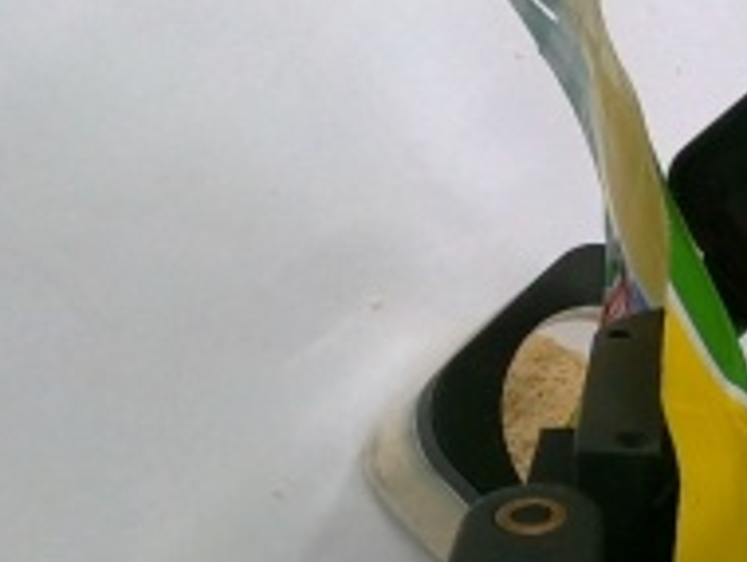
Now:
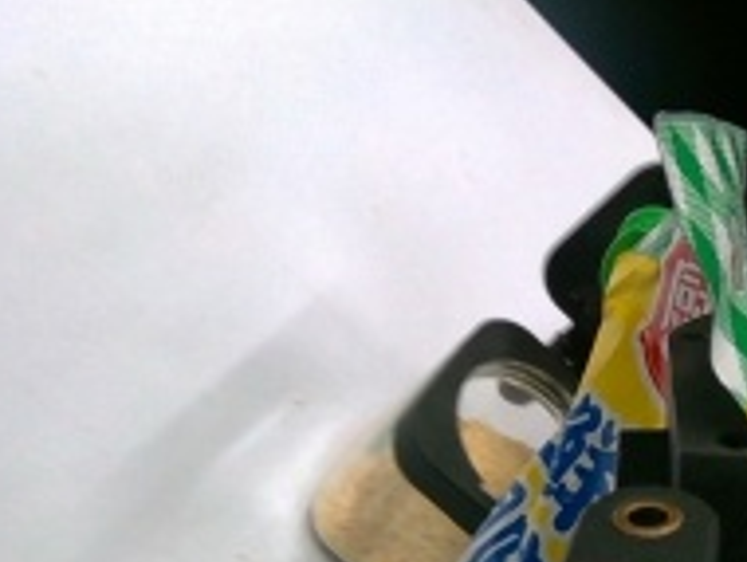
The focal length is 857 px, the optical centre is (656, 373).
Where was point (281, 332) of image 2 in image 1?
[368, 213]
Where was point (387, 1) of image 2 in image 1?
out of view
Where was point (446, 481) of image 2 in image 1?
[470, 480]
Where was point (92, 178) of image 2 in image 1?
[156, 8]
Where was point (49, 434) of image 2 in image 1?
[68, 331]
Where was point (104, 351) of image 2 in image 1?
[145, 231]
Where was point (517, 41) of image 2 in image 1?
out of view
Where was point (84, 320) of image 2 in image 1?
[126, 191]
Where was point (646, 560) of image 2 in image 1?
on the gripper
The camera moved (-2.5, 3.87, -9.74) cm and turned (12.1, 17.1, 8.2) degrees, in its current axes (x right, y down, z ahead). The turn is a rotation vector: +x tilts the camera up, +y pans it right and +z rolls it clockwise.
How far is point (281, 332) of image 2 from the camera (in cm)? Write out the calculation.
Same point in image 1: (368, 213)
Lens distortion: small
With the camera's turn undone = (368, 213) rotated by (-12.1, -17.1, -8.2) degrees = (37, 455)
Disparity in x = 37 - 281 = -244 px
Pixels from centre = 37 - 656 = -619 px
Depth = (focal length · move right - pixels from centre · move ahead) / disparity = (857 · (-2.5) - (-619) · (-9.74)) / (-244) = (-2142.5 - 6029.06) / (-244) = -8171.56 / (-244) = 33.5 cm
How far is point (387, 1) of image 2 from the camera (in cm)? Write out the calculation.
Same point in image 1: out of view, so can't triangulate
Depth ≈ 46.8 cm
